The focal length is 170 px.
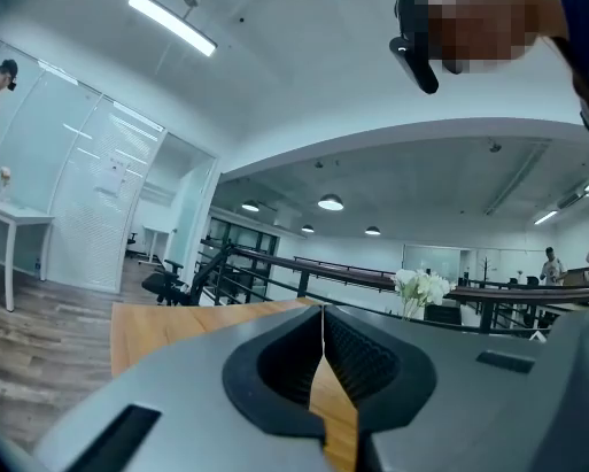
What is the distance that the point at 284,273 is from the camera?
8.026 metres

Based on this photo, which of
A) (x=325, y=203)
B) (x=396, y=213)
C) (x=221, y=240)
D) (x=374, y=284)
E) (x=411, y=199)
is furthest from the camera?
(x=221, y=240)

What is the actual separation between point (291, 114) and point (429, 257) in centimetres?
686.7

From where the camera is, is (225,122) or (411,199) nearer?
(225,122)

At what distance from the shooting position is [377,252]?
19.923 feet

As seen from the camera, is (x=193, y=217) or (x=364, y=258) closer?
(x=193, y=217)

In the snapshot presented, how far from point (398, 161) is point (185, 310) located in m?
4.498

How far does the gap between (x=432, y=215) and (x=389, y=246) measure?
1.951 metres

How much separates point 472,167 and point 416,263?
14.037 feet

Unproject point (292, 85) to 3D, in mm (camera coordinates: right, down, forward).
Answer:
(-121, -2416, 2256)

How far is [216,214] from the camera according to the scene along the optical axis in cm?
589.5

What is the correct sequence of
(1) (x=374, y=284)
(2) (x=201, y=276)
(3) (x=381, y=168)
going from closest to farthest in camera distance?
(1) (x=374, y=284)
(2) (x=201, y=276)
(3) (x=381, y=168)

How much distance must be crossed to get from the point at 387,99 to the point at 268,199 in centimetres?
577.5

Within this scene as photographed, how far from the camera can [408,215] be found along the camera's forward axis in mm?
5429

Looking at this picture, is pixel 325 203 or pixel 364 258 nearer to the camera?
pixel 325 203

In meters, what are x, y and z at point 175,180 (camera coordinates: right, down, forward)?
(-3.403, -1.486, 4.395)

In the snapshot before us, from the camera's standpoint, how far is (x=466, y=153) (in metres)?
2.358

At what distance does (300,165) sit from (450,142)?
3.734 m

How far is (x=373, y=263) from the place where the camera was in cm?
610.6

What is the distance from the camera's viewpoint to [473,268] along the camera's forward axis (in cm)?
439.3

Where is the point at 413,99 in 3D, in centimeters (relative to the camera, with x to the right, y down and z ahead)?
(95.9, -115.1, 98.5)

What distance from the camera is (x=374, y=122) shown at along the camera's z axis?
1.190 metres

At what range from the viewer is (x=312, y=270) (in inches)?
54.74
